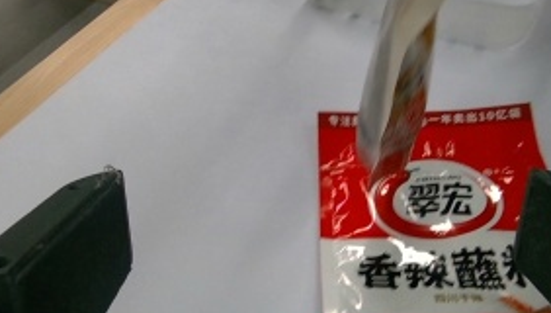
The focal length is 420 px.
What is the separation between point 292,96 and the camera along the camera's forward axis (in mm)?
367

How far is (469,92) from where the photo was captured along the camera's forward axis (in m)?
0.342

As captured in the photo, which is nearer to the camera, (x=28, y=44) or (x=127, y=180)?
(x=127, y=180)

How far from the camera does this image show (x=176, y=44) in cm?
43.5

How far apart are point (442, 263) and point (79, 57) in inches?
16.82

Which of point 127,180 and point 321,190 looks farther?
point 127,180

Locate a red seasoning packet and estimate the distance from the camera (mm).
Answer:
[436,310], 230 mm

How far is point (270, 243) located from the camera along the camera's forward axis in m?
0.284

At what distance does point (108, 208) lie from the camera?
8.3 cm

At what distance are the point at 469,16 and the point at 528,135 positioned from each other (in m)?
0.117

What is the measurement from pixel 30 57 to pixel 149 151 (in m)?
1.447

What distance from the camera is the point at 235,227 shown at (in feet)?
0.966

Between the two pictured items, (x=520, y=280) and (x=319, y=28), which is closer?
(x=520, y=280)

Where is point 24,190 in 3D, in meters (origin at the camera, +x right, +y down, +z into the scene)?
(-0.204, 0.028, 0.341)

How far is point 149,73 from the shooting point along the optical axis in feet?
1.348

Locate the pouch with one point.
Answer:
[401,65]

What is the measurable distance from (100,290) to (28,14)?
1.977m

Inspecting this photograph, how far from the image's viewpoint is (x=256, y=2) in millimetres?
463

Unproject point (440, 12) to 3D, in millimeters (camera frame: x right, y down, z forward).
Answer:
(143, -125, 368)
